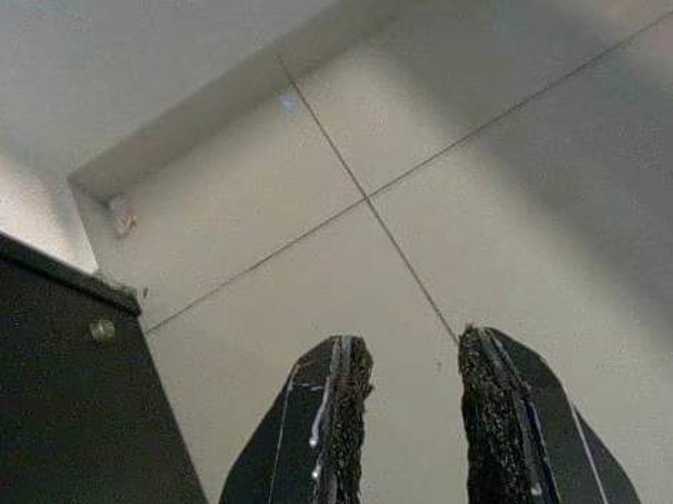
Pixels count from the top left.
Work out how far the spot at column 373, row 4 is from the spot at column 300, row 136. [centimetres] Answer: 24
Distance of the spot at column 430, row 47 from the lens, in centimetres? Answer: 93
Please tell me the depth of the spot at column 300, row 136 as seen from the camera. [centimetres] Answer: 94
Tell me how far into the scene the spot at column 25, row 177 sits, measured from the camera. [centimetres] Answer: 82
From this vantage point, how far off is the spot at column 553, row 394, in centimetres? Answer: 8
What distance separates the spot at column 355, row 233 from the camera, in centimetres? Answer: 86
